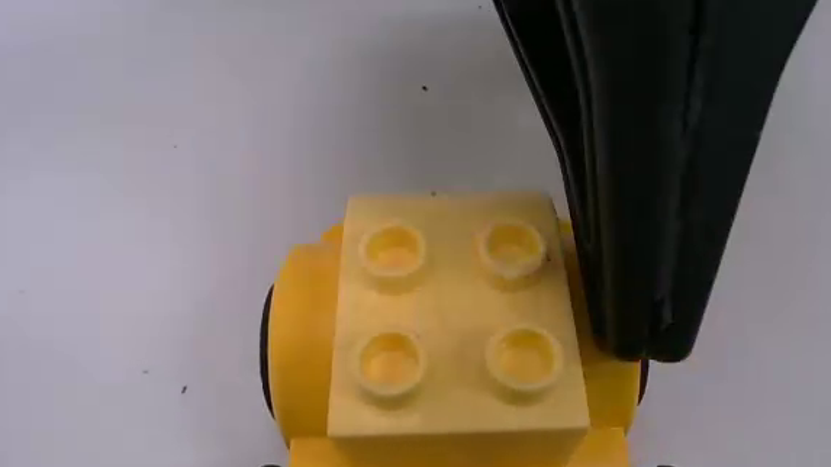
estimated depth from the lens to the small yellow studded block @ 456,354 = 73 mm
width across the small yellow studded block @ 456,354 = 31 mm
